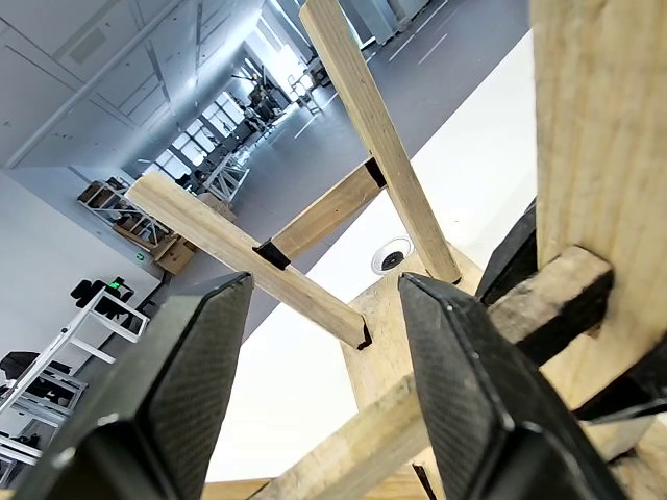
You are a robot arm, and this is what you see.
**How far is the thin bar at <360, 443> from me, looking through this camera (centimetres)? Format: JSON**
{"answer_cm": 8.6}

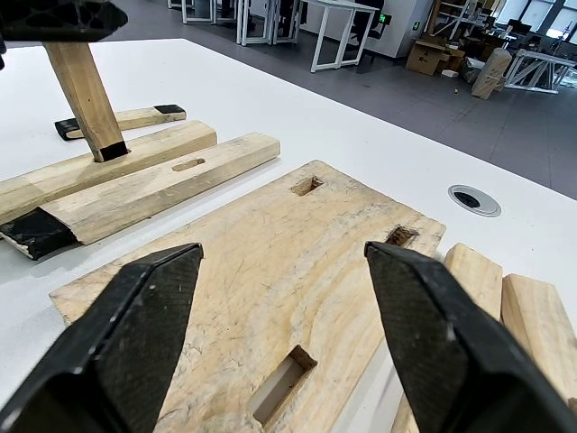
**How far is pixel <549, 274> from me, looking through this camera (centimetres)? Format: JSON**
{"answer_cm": 24.7}

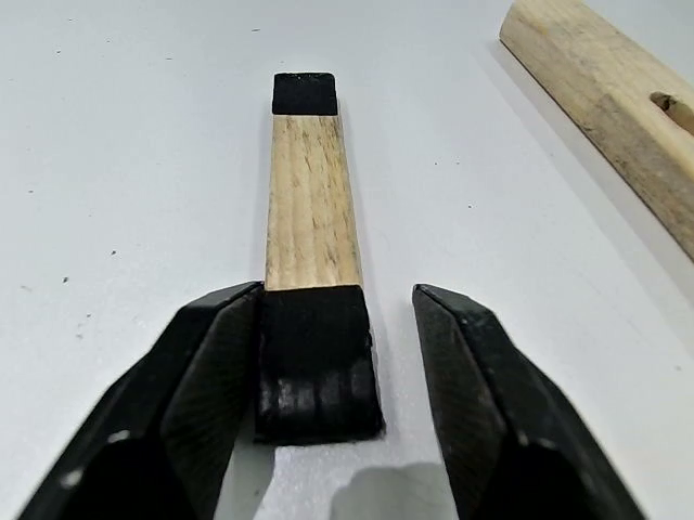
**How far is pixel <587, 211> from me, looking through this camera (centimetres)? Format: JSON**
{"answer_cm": 11.3}

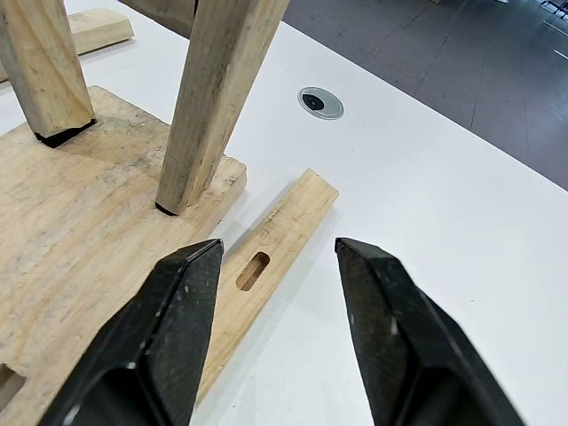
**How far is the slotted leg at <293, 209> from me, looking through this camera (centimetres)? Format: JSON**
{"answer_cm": 20.5}

